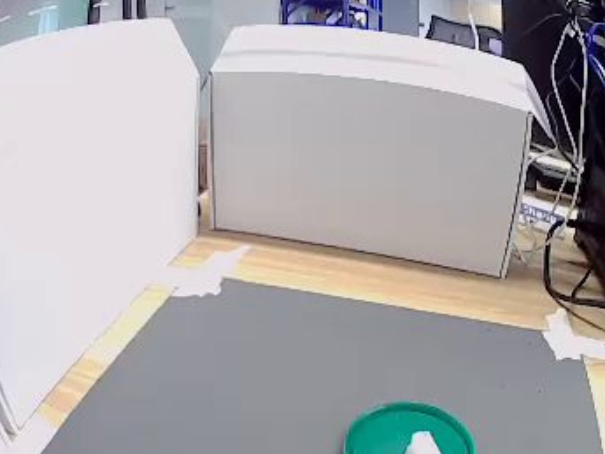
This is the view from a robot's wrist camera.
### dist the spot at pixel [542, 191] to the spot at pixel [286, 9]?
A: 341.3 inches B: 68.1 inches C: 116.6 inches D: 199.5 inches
C

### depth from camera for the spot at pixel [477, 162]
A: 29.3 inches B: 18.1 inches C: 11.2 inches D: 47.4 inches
B

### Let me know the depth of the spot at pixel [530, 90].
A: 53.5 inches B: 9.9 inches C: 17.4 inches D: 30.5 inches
C

